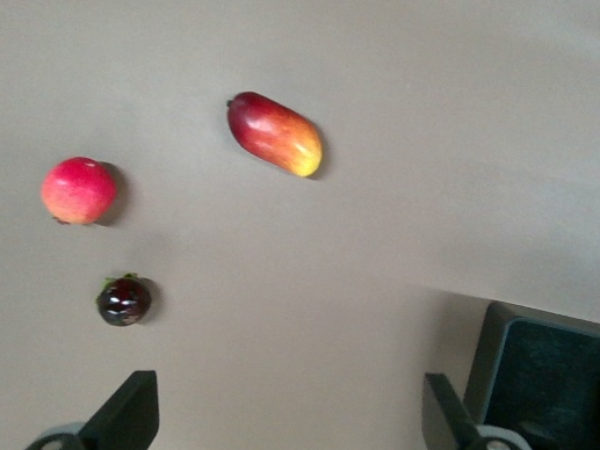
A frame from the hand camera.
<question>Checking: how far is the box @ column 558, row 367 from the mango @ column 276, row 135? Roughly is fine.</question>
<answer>42cm</answer>
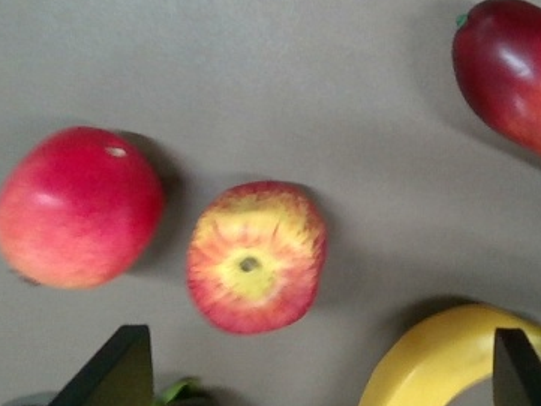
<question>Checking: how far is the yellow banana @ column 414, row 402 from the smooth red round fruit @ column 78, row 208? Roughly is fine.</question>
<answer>19cm</answer>
